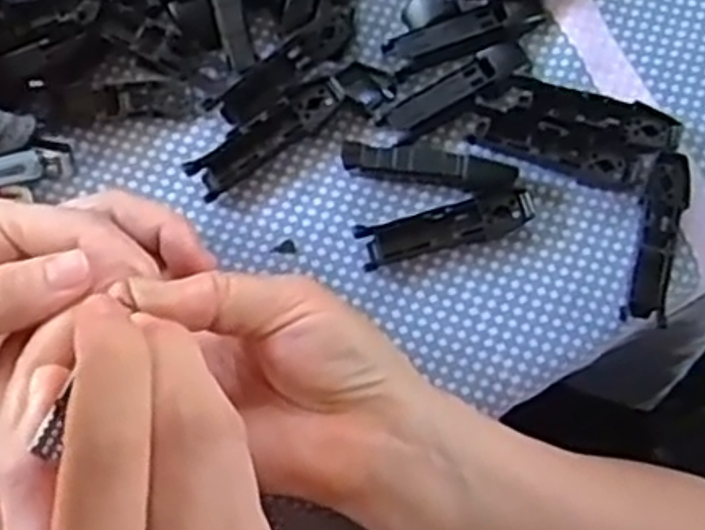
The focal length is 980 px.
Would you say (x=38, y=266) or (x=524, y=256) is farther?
(x=524, y=256)

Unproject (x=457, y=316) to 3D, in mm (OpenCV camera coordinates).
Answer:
(41, 20, 380)

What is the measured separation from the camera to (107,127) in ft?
1.339

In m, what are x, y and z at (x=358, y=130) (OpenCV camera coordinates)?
(0.003, -0.055, 0.401)

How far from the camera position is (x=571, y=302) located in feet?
1.238

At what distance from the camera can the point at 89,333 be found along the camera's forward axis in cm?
24.2

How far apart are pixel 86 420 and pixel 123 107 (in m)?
0.205

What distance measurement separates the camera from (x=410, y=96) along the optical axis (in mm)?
401

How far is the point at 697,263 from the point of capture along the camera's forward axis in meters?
0.380

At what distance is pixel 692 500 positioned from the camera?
391 mm

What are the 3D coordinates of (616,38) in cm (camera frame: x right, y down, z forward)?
(11.2, -9.6, 40.3)

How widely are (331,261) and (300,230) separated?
0.018 metres

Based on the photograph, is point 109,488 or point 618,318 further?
point 618,318

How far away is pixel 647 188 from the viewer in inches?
14.91

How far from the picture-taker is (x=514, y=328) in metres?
0.377

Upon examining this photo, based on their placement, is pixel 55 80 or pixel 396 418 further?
pixel 55 80

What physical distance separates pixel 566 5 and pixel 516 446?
18.7cm

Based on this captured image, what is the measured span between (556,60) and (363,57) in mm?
81

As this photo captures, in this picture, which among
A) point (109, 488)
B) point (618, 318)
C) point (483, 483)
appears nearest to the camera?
point (109, 488)

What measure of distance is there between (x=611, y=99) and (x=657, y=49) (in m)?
0.034

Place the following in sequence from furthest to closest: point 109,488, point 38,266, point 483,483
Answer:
point 483,483 → point 38,266 → point 109,488

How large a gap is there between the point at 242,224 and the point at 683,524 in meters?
0.211

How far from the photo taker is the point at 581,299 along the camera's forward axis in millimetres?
377
